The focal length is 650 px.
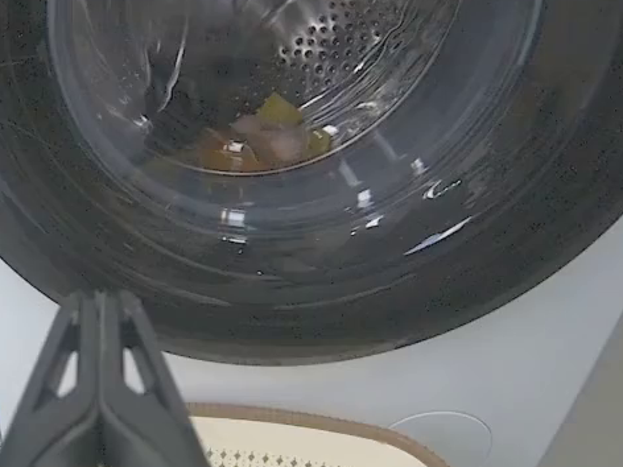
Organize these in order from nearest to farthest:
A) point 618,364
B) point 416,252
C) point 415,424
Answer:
point 416,252 < point 415,424 < point 618,364

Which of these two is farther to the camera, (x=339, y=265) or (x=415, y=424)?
(x=415, y=424)

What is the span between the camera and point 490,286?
51.7 cm

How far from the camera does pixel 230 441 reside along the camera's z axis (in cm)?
59.9

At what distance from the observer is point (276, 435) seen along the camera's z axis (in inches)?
23.65

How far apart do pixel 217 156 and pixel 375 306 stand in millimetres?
164

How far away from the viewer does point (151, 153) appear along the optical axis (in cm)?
49.0

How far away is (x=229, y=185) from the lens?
1.712 feet

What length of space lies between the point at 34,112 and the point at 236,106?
0.150 m

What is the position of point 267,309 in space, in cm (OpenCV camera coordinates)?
(-3.3, 5.8, 50.6)

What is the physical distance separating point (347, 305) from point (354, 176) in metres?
0.099

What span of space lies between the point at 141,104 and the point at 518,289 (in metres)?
0.300

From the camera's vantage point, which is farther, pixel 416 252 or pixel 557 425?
pixel 557 425

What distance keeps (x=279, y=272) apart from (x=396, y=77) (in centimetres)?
16.1

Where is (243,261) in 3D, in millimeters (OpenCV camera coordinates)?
(-50, 22, 500)

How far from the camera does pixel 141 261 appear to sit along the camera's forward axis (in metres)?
0.477

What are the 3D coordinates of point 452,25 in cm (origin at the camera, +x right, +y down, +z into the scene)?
(9.0, -13.9, 48.6)

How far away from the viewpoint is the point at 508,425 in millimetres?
668

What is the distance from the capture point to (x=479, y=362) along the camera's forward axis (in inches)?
24.35

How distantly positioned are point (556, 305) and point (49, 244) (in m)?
0.408

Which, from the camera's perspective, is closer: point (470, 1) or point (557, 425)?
point (470, 1)

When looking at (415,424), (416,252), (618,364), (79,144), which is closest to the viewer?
(79,144)

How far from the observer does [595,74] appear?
45.8 centimetres
